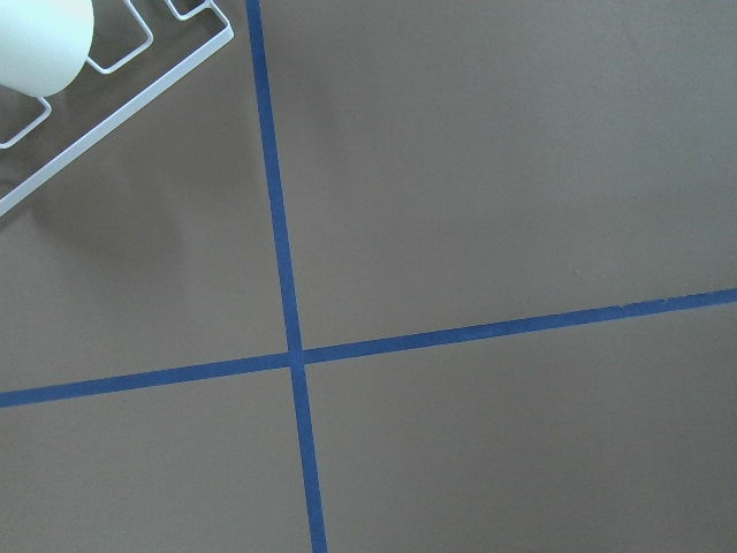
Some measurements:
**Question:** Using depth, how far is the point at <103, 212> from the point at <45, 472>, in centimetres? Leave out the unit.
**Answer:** 18.0

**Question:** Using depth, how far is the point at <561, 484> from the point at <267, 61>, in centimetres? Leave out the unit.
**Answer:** 36.4

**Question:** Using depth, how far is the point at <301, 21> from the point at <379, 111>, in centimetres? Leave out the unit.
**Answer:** 8.8

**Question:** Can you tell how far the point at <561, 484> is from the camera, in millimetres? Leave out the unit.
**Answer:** 370

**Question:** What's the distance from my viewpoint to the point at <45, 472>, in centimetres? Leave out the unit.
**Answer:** 35.7

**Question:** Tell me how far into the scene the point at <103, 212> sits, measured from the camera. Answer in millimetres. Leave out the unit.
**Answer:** 373

